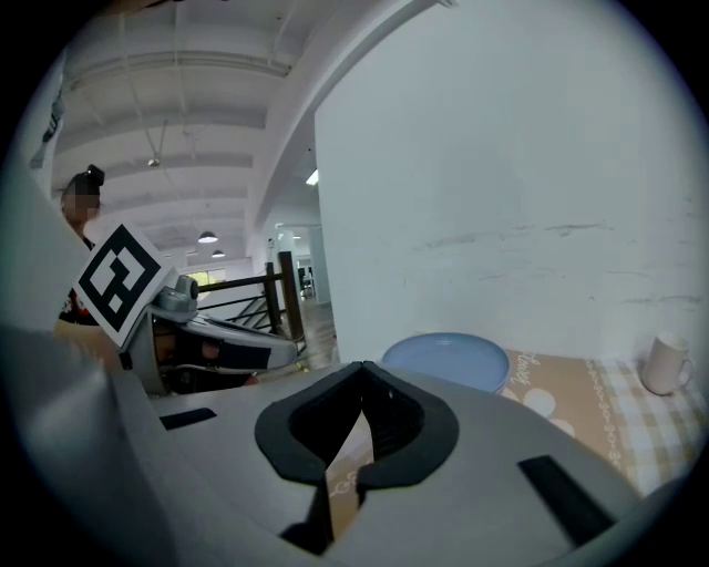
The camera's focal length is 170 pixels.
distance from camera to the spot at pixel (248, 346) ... 11.2 cm
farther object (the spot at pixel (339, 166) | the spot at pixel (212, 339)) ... The spot at pixel (339, 166)
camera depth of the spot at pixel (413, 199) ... 47.9 cm
